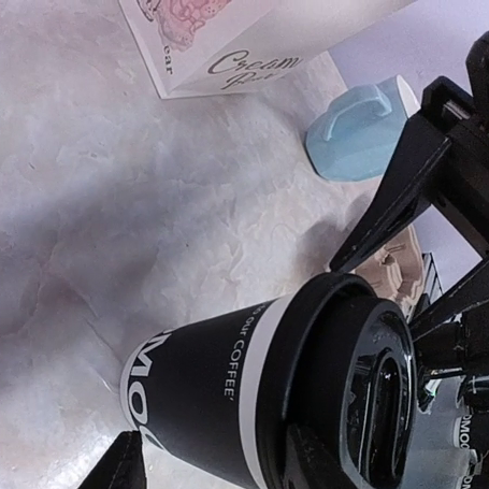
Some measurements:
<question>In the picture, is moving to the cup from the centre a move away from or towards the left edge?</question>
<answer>away from</answer>
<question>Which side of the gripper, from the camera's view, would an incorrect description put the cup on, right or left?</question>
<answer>left</answer>
